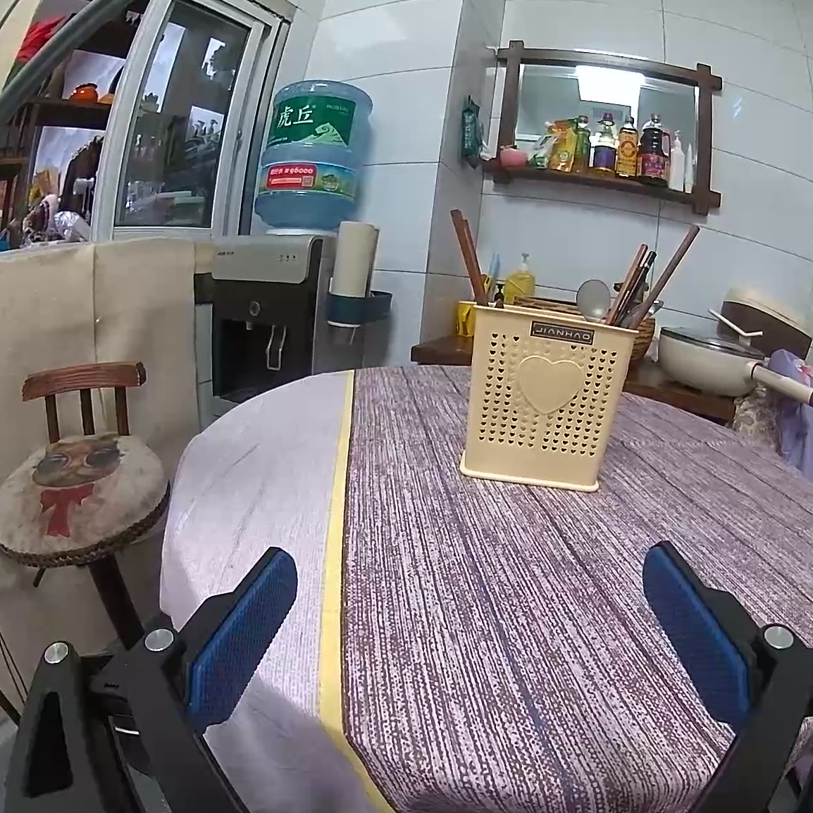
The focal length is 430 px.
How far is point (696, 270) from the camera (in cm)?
119.7
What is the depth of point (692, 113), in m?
1.02
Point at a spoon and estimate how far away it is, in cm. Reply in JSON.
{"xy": [595, 296], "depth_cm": 39.4}
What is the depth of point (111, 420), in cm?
63.1
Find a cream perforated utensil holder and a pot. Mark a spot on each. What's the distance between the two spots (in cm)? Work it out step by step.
Cream perforated utensil holder: at (548, 373), depth ≈ 36.0 cm
Pot: at (705, 363), depth ≈ 86.1 cm
Gap across the image ≈ 47.1 cm
Depth gap = 86.1 - 36.0 = 50.1 cm
Distance = sqrt(gap across the image^2 + depth gap^2) = sqrt(47.1^2 + 50.1^2) = 68.8 cm
